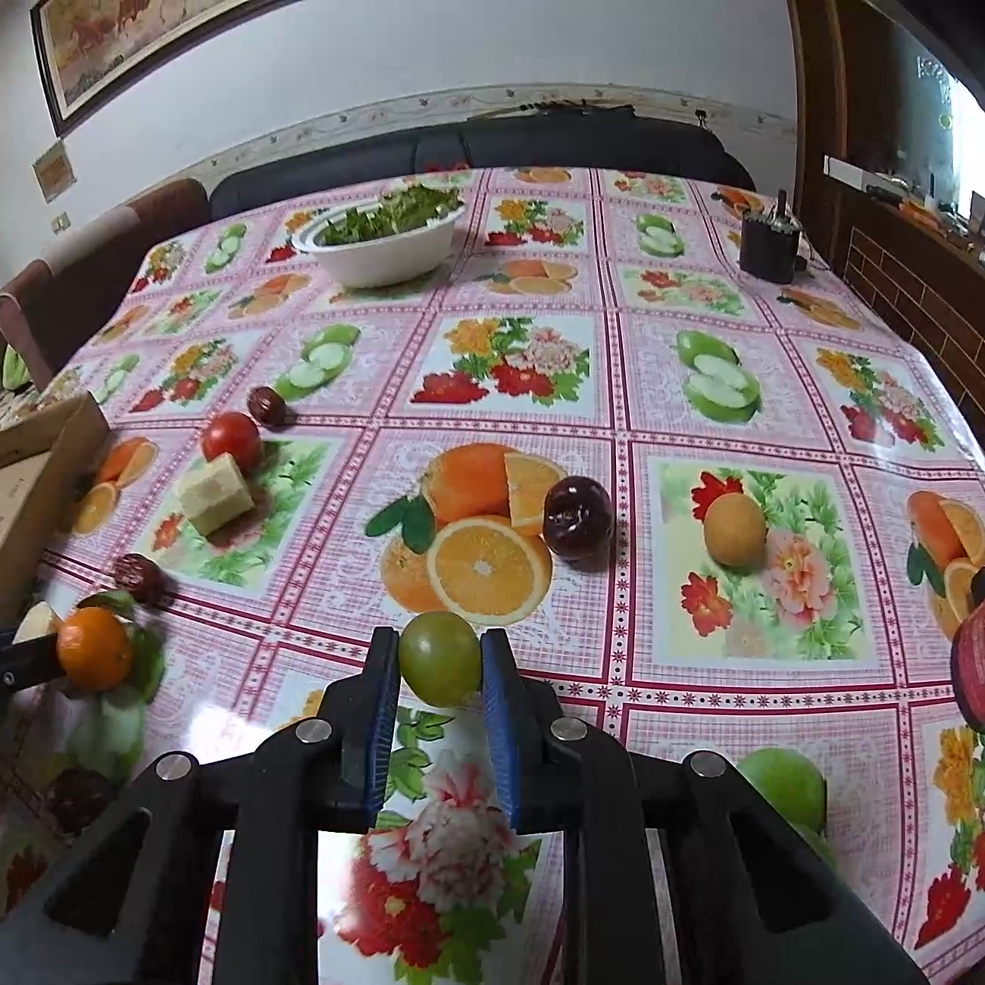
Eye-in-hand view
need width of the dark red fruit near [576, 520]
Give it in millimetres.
26 millimeters
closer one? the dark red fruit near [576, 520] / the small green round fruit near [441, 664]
the small green round fruit
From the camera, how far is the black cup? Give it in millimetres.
272 millimeters
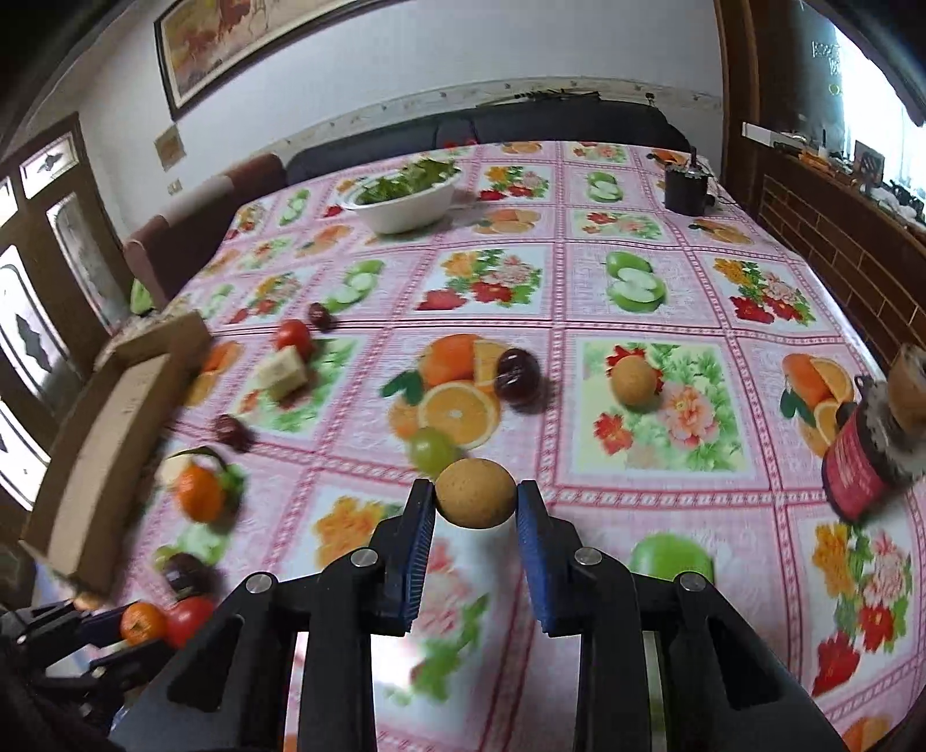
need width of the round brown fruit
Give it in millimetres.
27 millimeters
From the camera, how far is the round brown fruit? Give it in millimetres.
113 millimeters
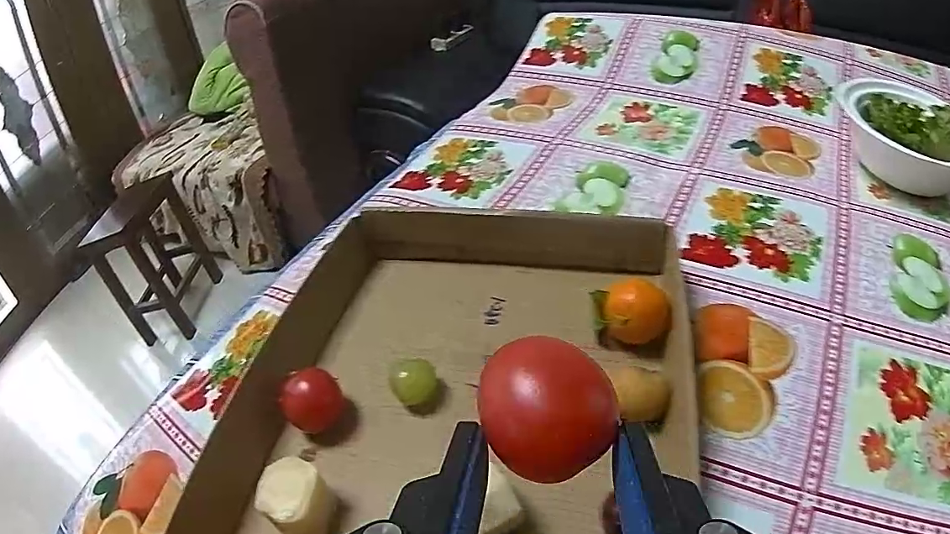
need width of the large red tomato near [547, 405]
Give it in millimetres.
31 millimeters
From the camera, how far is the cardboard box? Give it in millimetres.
313 millimeters
